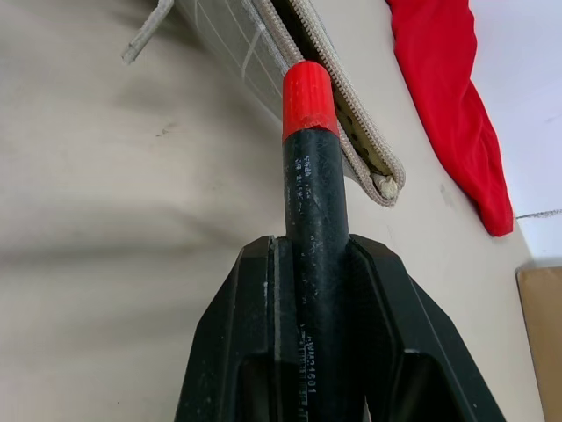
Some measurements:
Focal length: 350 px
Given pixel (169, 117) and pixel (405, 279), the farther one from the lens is pixel (169, 117).
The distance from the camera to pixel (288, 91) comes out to 10.8 cm.
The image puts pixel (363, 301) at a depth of 7.1 cm.
